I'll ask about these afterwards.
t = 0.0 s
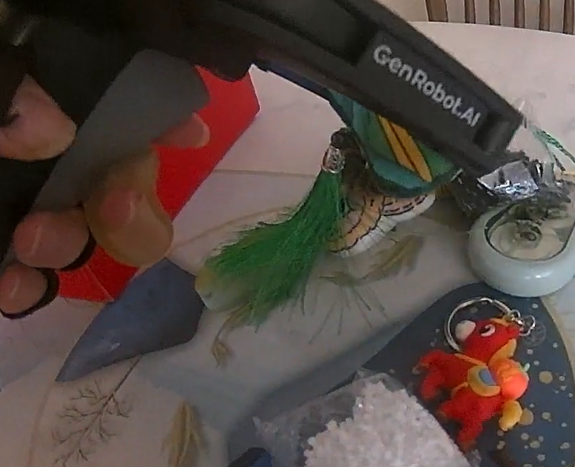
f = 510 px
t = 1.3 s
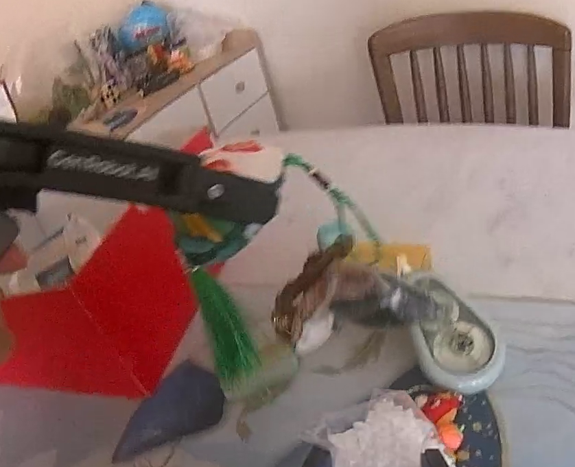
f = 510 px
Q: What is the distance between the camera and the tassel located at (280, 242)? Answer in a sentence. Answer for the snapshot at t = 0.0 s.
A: The z-distance from the camera to the tassel located at (280, 242) is 24 centimetres.
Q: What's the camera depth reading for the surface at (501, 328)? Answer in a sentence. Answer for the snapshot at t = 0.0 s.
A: The distance from the camera to the surface at (501, 328) comes out to 18 centimetres.
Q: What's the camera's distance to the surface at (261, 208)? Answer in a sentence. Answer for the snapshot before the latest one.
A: The estimated depth of the surface at (261, 208) from the camera is 30 centimetres.
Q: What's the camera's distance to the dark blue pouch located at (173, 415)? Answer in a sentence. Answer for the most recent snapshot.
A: The dark blue pouch located at (173, 415) sits 32 centimetres from the camera.
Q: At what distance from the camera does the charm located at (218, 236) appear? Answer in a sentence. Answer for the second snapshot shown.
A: The charm located at (218, 236) appears at a camera distance of 21 centimetres.
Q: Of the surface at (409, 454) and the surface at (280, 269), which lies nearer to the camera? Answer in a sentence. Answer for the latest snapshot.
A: Of the surface at (409, 454) and the surface at (280, 269), the camera is closer to the surface at (409, 454).
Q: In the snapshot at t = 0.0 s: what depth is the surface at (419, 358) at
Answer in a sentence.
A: Along the camera's viewing axis, the surface at (419, 358) is 19 centimetres out.
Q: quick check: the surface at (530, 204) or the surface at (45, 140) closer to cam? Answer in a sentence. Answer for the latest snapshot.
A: From the camera's viewpoint, the closer of the surface at (530, 204) and the surface at (45, 140) is the surface at (45, 140).
